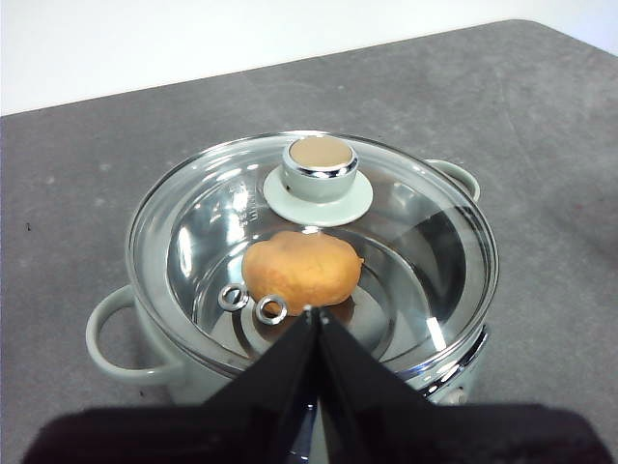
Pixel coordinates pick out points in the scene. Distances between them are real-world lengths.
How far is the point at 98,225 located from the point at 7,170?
17.9cm

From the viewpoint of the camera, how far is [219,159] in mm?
347

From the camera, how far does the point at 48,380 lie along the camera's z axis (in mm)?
358

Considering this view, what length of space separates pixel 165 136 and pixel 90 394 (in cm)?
38.3

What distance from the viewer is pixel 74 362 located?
37.1 cm

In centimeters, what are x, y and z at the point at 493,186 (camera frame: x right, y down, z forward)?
(22.9, -6.0, 56.6)

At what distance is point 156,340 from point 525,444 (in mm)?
233

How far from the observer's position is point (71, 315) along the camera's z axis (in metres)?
0.404

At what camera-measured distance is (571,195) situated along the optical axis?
0.556m

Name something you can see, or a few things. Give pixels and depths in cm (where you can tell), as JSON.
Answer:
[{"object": "potato", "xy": [301, 272], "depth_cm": 29.8}, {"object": "pot", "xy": [126, 333], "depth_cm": 39.2}, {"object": "seated glass lid", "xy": [319, 169]}]

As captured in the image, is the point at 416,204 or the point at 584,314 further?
the point at 584,314

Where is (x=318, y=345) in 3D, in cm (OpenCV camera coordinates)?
(0.0, 2.8, 11.1)

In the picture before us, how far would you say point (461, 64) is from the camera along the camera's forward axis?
2.745 ft

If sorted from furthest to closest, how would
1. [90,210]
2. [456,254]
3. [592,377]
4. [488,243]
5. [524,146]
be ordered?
[524,146]
[90,210]
[592,377]
[456,254]
[488,243]

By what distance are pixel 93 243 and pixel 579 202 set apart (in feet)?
1.876

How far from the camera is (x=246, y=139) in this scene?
0.363 metres

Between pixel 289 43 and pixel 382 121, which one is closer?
pixel 382 121

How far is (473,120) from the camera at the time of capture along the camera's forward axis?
0.685 meters
